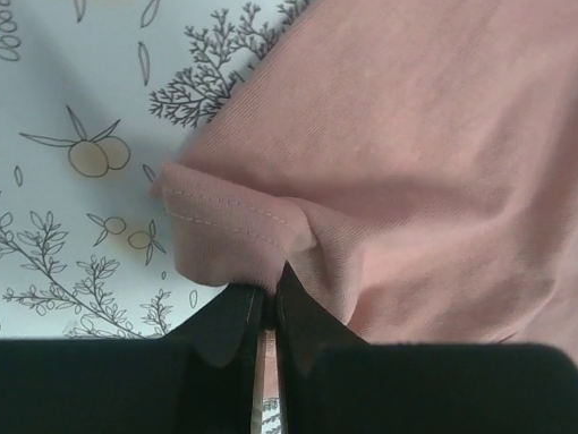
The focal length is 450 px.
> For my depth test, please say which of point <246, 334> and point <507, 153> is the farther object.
point <507, 153>
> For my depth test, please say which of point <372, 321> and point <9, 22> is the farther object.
point <372, 321>
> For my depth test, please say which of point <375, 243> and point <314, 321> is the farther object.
point <375, 243>
